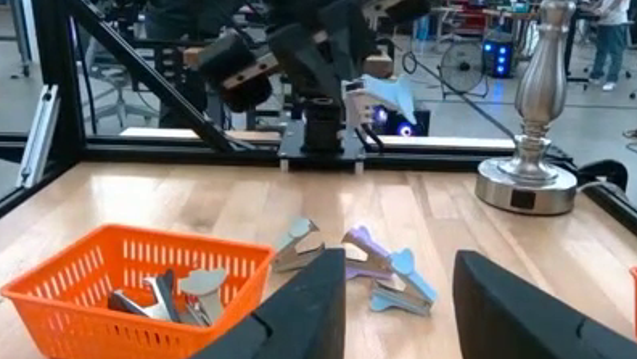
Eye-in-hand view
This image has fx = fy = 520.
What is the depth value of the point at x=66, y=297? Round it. The camera is 15 in from the point at x=66, y=297.
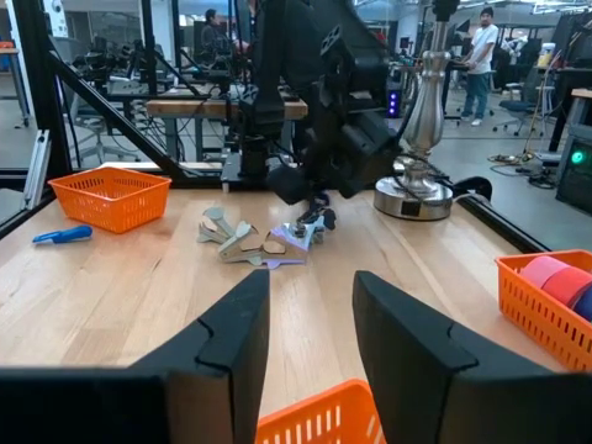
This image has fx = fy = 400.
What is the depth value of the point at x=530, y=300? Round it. The camera is 15 in from the point at x=530, y=300.
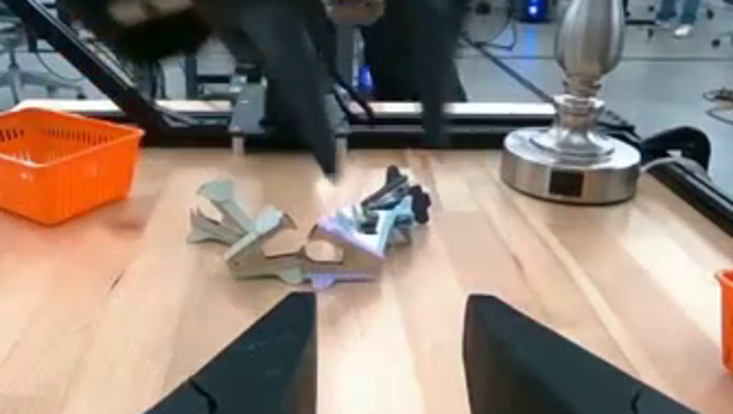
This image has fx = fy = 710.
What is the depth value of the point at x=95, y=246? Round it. The camera is 21 in from the point at x=95, y=246.
